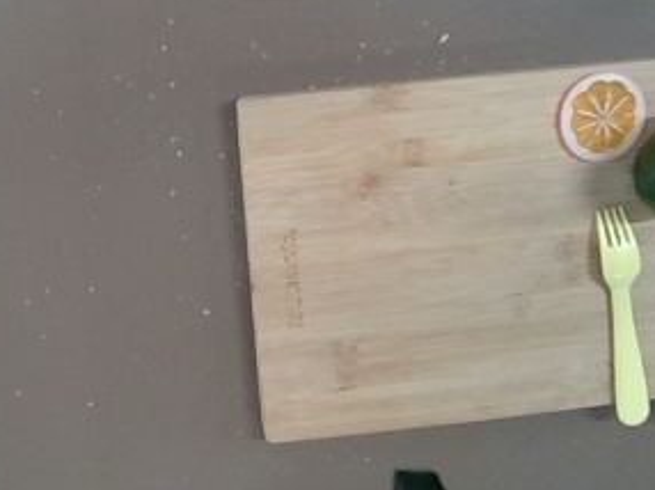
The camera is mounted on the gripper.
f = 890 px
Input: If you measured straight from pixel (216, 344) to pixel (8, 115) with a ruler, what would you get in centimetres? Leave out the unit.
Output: 20.8
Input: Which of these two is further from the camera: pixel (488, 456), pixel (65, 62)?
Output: pixel (488, 456)
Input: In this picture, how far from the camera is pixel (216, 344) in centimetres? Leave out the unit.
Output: 61.1
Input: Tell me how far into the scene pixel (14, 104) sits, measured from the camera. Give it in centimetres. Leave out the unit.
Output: 54.0
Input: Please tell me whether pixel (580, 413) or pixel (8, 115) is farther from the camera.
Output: pixel (580, 413)
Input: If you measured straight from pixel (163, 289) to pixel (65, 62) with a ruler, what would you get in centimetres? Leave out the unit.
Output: 16.4
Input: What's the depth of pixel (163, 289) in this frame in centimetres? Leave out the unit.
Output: 59.3
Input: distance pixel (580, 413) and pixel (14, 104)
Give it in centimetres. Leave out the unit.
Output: 45.2
